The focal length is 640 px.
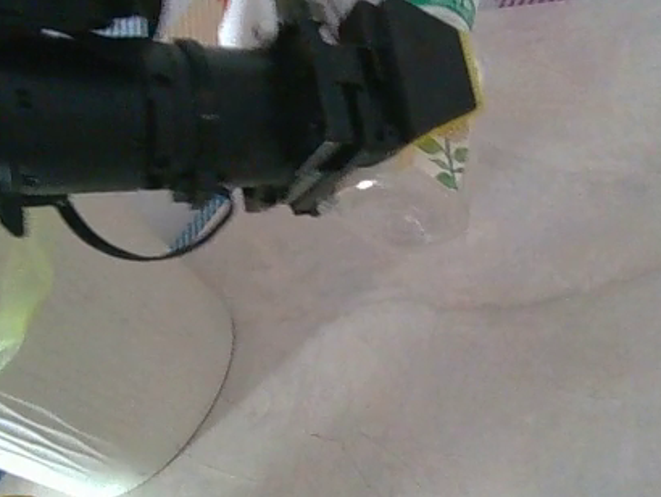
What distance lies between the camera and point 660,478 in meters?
0.299

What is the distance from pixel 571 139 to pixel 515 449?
0.834 ft

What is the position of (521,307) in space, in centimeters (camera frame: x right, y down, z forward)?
(12.7, 3.9, 41.4)

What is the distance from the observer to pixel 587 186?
1.472 ft

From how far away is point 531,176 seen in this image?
48.8 cm

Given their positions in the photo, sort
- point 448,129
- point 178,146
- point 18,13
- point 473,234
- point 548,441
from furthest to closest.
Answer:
point 473,234 → point 548,441 → point 448,129 → point 178,146 → point 18,13

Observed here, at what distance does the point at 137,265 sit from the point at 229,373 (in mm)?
125

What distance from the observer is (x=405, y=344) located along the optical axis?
0.451 m

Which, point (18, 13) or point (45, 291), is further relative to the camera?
point (45, 291)

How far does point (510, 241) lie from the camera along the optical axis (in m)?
0.457

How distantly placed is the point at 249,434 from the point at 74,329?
150 mm

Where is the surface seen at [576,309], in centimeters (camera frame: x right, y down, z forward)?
(15.4, 3.8, 38.8)

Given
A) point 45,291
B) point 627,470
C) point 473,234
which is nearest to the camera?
point 627,470

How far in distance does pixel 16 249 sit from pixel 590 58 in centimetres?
46.7

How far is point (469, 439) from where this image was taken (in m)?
0.372

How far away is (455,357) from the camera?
16.48 inches

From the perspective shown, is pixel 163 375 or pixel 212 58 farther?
pixel 163 375

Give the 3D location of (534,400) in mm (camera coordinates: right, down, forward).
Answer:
(121, 90, 365)

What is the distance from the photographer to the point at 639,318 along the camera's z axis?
36.0 cm

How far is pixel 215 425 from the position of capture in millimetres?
512

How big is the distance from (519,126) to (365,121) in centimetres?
33.3

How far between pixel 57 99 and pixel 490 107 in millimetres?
441

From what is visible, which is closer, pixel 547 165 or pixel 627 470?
pixel 627 470
